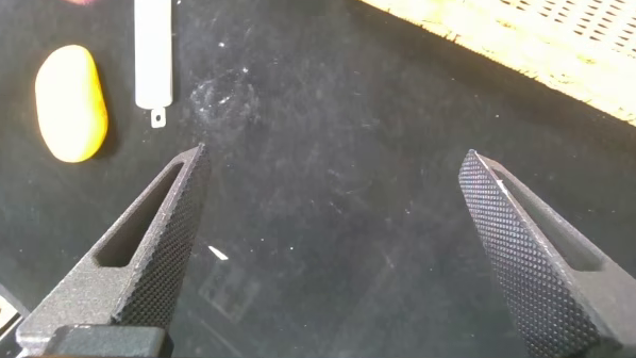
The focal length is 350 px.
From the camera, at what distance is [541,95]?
10.71 inches

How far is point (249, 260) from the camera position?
323 millimetres

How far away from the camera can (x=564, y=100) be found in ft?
0.880

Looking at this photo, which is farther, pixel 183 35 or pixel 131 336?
pixel 183 35

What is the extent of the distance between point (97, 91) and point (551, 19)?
16.85 inches

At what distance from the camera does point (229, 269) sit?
0.327 m

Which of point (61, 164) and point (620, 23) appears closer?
point (620, 23)

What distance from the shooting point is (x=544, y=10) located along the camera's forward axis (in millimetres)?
271

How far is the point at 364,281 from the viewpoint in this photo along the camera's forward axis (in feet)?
0.972

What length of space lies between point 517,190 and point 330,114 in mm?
223

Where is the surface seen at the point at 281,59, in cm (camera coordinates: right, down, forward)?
(-3.5, -11.4, 32.7)

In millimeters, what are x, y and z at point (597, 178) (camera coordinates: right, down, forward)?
(208, 0, 260)

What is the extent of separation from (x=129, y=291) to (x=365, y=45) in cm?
28.7

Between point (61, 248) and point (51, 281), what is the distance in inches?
1.55

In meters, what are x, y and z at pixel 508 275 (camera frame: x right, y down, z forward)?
(0.054, 0.027, 0.098)

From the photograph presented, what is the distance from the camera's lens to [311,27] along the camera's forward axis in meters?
0.322

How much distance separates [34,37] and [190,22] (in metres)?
0.220

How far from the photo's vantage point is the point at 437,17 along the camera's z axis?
0.273 m

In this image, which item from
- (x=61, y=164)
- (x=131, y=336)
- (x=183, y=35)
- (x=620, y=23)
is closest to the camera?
(x=131, y=336)

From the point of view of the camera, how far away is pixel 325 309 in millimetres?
303

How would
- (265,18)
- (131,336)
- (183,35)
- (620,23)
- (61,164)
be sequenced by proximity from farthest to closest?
(61,164), (183,35), (265,18), (620,23), (131,336)

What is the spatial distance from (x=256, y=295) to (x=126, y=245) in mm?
248

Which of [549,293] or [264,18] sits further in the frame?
[264,18]
